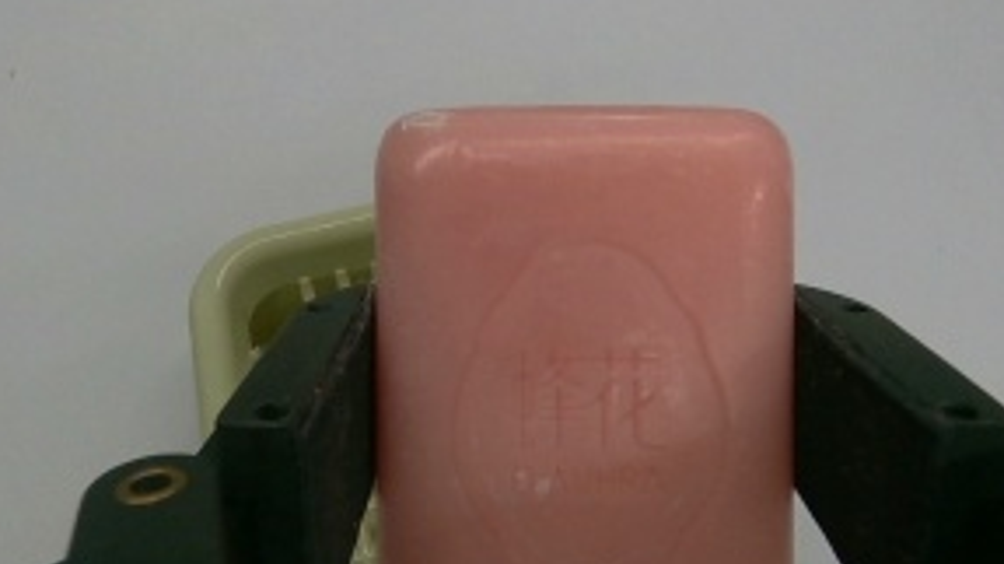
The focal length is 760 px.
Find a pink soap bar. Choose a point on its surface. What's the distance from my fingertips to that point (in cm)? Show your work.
Where the fingertips would meet: pixel (561, 348), depth ≈ 11.4 cm
Pink soap bar: pixel (585, 285), depth ≈ 7.6 cm
Ahead = object depth - fingertip depth = 7.6 - 11.4 = -3.8 cm
Right of the fingertips ≈ -0.1 cm
Down from the fingertips ≈ -0.9 cm
Distance = √(ahead² + right² + down²) = √((-3.8)² + (-0.1)² + (-0.9)²) = 3.9 cm
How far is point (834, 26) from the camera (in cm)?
26.7
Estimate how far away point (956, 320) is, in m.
0.21
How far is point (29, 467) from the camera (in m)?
0.18
